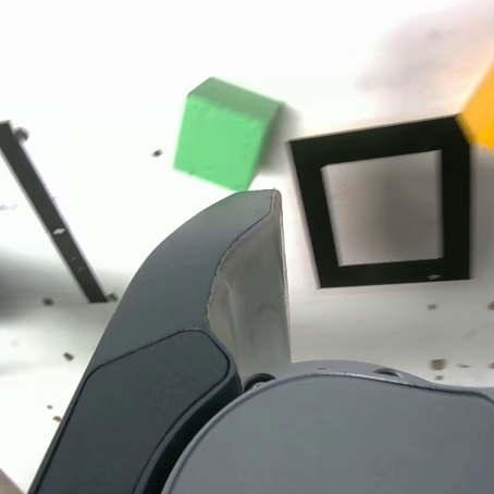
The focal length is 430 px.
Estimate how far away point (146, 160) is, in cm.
26.0
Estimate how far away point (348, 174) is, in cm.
24.1
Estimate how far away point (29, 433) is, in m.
0.48
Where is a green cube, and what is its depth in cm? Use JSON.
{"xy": [229, 119], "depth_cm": 19.5}
